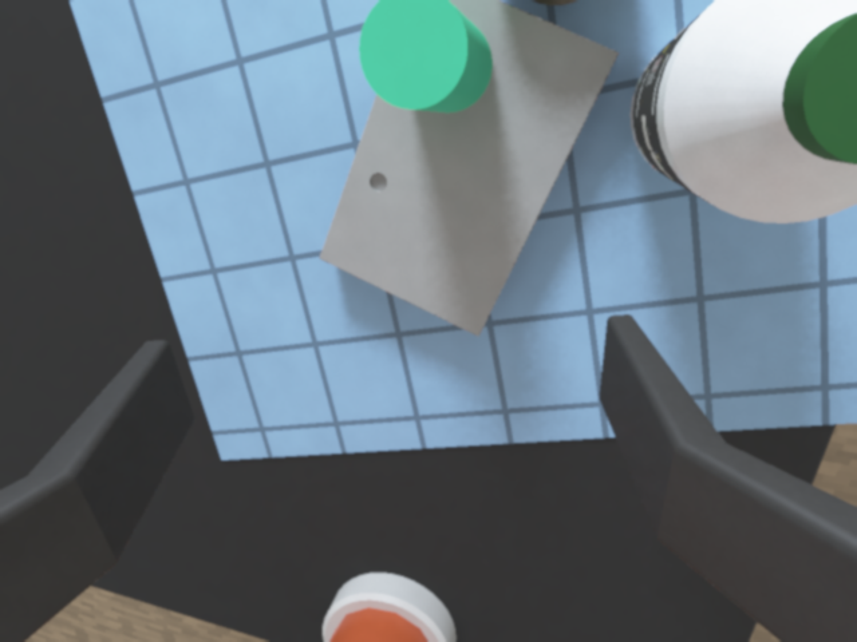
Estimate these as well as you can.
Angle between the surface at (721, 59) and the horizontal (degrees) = 58
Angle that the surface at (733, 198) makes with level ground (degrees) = 58
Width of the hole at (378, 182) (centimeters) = 1
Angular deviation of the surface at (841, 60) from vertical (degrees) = 90
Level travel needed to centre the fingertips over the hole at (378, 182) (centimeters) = 7
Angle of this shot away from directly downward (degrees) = 23
